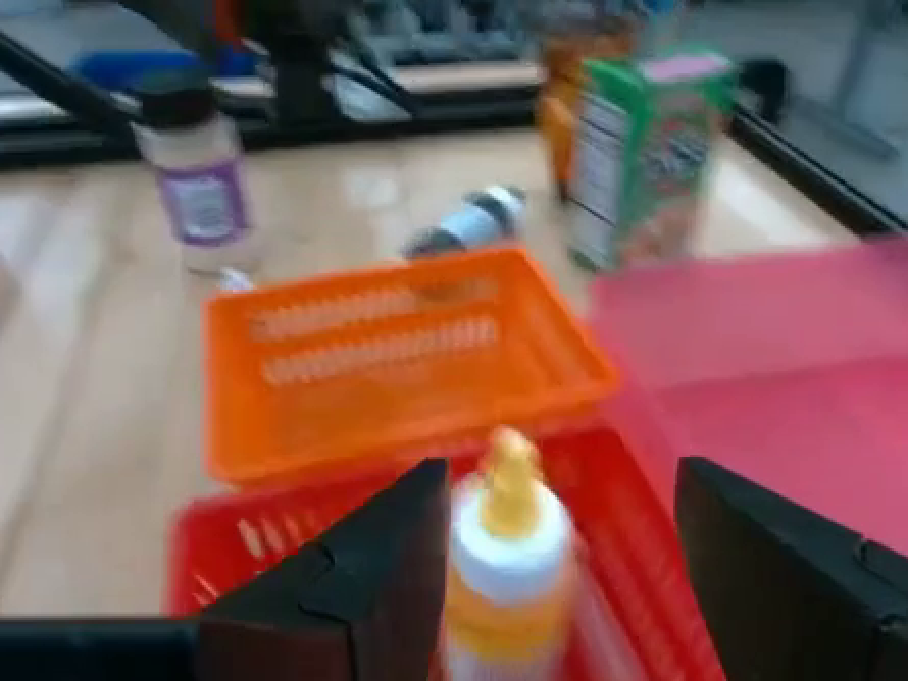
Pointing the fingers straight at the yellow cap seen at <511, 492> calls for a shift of 0.8 centimeters to the left and 2.2 centimeters down.
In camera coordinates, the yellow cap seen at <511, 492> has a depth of 15.0 centimeters.
